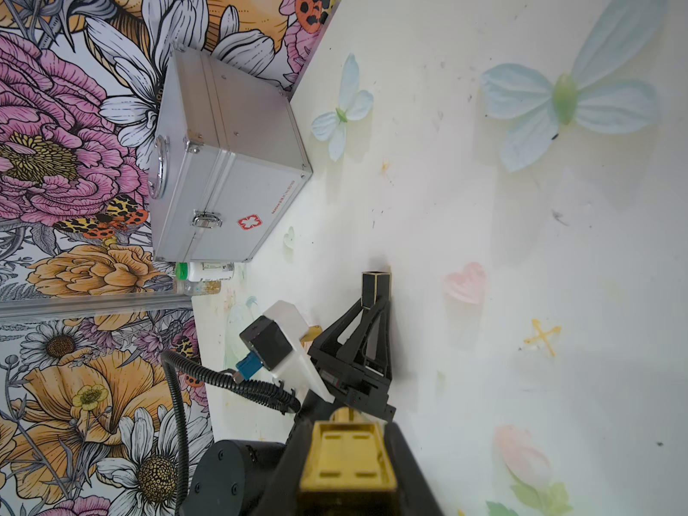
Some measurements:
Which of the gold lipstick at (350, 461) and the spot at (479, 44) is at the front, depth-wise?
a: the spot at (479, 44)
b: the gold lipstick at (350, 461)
b

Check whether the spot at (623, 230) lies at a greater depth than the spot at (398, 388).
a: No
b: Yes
a

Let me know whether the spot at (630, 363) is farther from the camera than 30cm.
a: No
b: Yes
a

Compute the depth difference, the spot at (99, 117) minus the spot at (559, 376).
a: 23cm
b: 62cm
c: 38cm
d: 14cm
a

